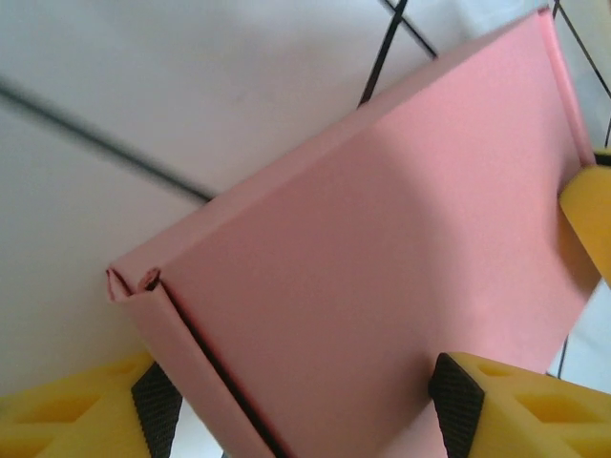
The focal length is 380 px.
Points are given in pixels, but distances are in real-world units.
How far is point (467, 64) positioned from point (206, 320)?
94mm

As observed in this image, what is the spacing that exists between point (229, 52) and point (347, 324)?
0.270ft

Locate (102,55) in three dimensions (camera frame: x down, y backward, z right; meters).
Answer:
(-0.042, -0.090, -0.048)

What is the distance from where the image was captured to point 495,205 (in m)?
0.110

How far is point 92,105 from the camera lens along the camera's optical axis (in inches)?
3.50

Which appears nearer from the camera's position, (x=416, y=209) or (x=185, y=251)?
(x=185, y=251)

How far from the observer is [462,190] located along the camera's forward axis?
10.1 centimetres

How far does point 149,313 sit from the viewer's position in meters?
0.061

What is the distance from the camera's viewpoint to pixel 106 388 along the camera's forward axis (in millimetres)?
71

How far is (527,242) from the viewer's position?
0.118m

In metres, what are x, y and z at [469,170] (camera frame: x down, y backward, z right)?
(-0.017, -0.103, 0.045)

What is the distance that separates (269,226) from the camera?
7.1 centimetres

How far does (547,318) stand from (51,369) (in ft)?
0.472

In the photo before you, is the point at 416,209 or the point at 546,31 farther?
the point at 546,31

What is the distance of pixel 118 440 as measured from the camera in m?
0.065

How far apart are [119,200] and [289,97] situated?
0.060 metres

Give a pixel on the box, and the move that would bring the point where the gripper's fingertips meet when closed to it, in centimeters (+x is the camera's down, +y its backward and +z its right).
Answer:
(382, 239), offset (-3.2, 0.9, 1.6)

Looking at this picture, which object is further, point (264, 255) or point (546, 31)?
point (546, 31)
